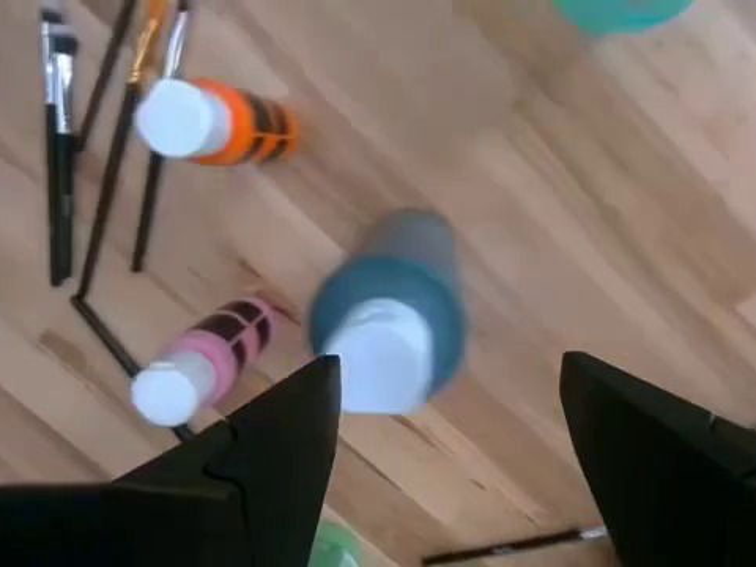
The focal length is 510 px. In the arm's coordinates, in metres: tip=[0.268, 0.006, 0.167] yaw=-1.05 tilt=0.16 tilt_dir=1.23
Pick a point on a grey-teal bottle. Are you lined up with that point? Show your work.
Grey-teal bottle: pixel (394, 322)
Going straight down, the gripper lands at: (465, 241)
Gap right in the image ≈ -0.017 m
Gap up in the image ≈ 0.004 m
Image right, in the arm's axes = (cos(yaw), sin(yaw)) = (cos(-1.05), sin(-1.05)) = (0.498, -0.867)
Image up, in the arm's axes = (-sin(yaw), cos(yaw)) = (0.867, 0.498)
Move = gap right * image right + gap up * image up = -0.017 * (0.498, -0.867) + 0.004 * (0.867, 0.498) = (-0.005, 0.017) m
Goal = tip + move = (0.268, 0.006) + (-0.005, 0.017) = (0.263, 0.023) m
Length of the move = sqrt((-0.005)^2 + 0.017^2) = 0.018 m
Lined up (within 0.02 m)? 0.018 < 0.02, so yes
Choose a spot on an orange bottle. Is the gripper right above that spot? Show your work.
Orange bottle: pixel (205, 120)
Going straight down, the gripper lands at: (465, 241)
Gap right in the image ≈ -0.092 m
Gap up in the image ≈ 0.057 m
Image right, in the arm's axes = (cos(yaw), sin(yaw)) = (cos(-1.05), sin(-1.05)) = (0.498, -0.867)
Image up, in the arm's axes = (-sin(yaw), cos(yaw)) = (0.867, 0.498)
Move = gap right * image right + gap up * image up = -0.092 * (0.498, -0.867) + 0.057 * (0.867, 0.498) = (0.004, 0.108) m
Goal = tip + move = (0.268, 0.006) + (0.004, 0.108) = (0.272, 0.114) m
Length of the move = sqrt(0.004^2 + 0.108^2) = 0.108 m
Lined up (within 0.02 m)? 0.108 >= 0.02, so no
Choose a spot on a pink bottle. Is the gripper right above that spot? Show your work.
Pink bottle: pixel (199, 366)
Going straight down, the gripper lands at: (465, 241)
Gap right in the image ≈ -0.110 m
Gap up in the image ≈ -0.041 m
Image right, in the arm's axes = (cos(yaw), sin(yaw)) = (cos(-1.05), sin(-1.05)) = (0.498, -0.867)
Image up, in the arm's axes = (-sin(yaw), cos(yaw)) = (0.867, 0.498)
Move = gap right * image right + gap up * image up = -0.110 * (0.498, -0.867) + (-0.041) * (0.867, 0.498) = (-0.090, 0.075) m
Goal = tip + move = (0.268, 0.006) + (-0.090, 0.075) = (0.178, 0.081) m
Length of the move = sqrt((-0.090)^2 + 0.075^2) = 0.117 m
Lined up (within 0.02 m)? 0.117 >= 0.02, so no
